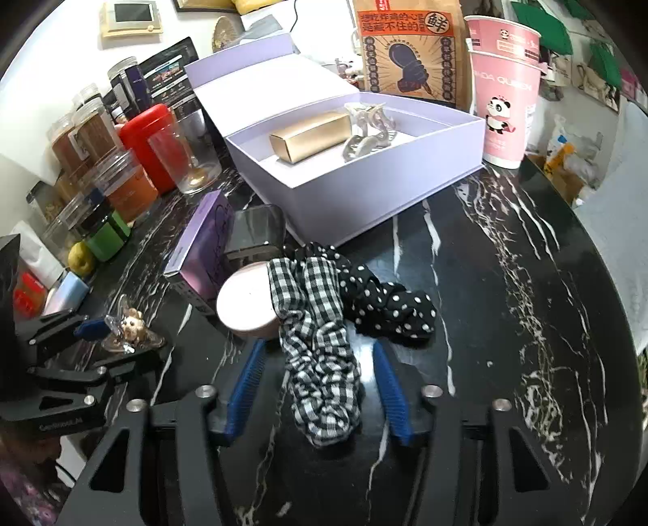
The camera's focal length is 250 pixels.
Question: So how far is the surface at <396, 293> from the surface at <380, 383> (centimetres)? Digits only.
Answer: 4.7

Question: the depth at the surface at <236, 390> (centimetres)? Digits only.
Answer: 7.8

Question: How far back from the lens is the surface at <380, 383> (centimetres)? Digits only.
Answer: 9.9

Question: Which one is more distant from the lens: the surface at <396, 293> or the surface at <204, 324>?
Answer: surface at <204, 324>

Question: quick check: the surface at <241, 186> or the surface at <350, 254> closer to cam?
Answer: surface at <350, 254>

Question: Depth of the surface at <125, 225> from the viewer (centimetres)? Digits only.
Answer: 28.3

